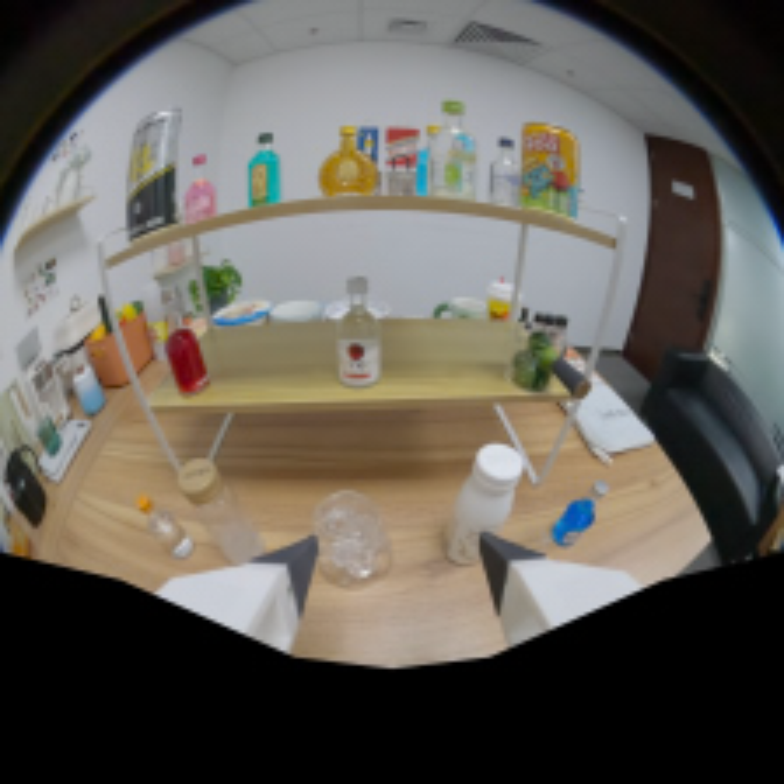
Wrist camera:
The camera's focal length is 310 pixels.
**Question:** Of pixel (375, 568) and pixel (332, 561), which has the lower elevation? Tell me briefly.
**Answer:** Of pixel (375, 568) and pixel (332, 561), pixel (375, 568) is lower.

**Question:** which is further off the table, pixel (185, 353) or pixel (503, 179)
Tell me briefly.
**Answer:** Of pixel (185, 353) and pixel (503, 179), pixel (503, 179) is higher.

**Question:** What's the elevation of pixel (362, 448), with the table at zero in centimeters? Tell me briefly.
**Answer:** Relative to the table, the height of pixel (362, 448) is 0.0 centimetres.

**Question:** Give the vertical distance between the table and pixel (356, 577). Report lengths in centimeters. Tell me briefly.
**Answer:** Pixel (356, 577) is 2.3 centimetres above the table.

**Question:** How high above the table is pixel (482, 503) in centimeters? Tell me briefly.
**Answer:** Relative to the table, the height of pixel (482, 503) is 11.6 centimetres.

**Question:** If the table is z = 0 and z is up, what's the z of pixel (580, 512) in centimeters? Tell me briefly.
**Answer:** Relative to the table, the height of pixel (580, 512) is 6.0 centimetres.

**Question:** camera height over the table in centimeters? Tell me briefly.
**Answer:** The lens's height over the table is 32.0 centimetres.

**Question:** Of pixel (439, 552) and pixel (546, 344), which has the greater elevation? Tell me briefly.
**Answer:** Of pixel (439, 552) and pixel (546, 344), pixel (546, 344) is higher.

